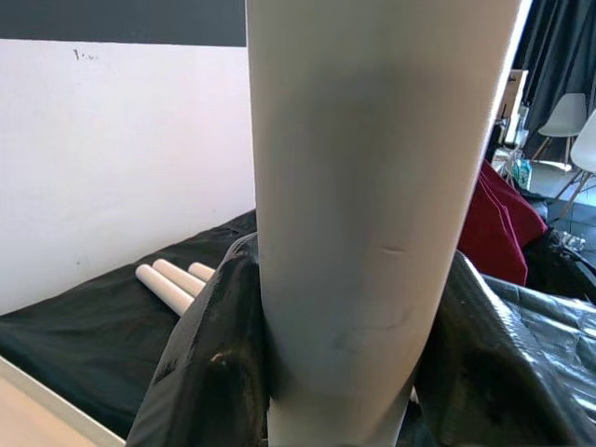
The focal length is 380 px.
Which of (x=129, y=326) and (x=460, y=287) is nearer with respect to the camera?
(x=460, y=287)

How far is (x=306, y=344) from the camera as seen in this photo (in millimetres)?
62

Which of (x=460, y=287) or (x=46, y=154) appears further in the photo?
(x=46, y=154)

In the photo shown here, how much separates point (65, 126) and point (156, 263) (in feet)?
0.837

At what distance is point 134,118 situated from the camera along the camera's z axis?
691mm

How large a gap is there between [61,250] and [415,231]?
0.715 metres

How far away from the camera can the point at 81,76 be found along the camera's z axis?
588mm

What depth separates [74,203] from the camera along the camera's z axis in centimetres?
63.5

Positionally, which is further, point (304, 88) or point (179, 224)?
point (179, 224)

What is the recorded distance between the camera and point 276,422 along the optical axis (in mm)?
78

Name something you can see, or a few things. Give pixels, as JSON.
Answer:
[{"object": "leg", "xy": [372, 186]}, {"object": "red cloth", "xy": [507, 214]}]

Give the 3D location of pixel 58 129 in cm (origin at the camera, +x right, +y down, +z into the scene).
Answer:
(-37.7, -14.2, 58.2)

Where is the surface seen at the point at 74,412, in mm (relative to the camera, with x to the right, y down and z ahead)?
(-224, 186, 370)

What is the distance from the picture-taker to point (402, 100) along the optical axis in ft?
0.177

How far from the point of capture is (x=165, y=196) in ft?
2.622

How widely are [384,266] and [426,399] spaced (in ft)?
0.098

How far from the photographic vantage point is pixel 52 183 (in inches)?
23.48

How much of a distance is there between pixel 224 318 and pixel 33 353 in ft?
1.677
